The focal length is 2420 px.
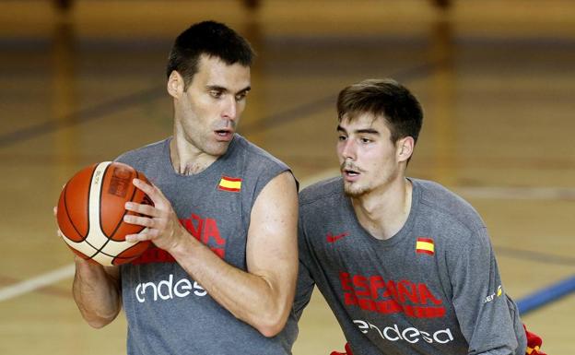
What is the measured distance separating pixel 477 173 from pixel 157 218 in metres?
12.5

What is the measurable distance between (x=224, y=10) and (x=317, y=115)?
8853 mm

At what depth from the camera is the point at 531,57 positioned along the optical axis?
2894 centimetres

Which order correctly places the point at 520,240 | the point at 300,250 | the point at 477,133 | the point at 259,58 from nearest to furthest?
1. the point at 300,250
2. the point at 520,240
3. the point at 477,133
4. the point at 259,58

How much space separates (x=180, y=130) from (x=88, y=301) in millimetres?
685

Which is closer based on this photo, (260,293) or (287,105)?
(260,293)

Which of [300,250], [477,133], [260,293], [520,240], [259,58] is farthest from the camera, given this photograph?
[259,58]

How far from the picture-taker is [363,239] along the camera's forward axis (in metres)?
8.76

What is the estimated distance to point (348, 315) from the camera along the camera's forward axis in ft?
30.0

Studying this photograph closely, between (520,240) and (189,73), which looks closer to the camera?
(189,73)

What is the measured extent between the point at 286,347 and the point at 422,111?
1.20m

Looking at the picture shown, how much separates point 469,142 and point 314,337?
9.33m

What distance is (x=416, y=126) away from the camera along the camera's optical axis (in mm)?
8633

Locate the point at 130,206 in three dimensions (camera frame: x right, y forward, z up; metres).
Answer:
(-0.47, 7.18, -0.08)

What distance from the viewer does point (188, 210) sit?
7.93 meters

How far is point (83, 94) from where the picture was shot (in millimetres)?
25703

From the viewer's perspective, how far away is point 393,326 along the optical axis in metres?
8.91

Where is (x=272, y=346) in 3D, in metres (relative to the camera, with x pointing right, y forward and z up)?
(-0.05, 7.88, -0.55)

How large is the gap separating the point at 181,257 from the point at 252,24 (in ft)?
80.3

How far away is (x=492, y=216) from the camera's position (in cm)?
1711

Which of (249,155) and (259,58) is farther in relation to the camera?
(259,58)

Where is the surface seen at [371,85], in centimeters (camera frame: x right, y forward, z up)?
(30, 856, 33)

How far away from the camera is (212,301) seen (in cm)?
781
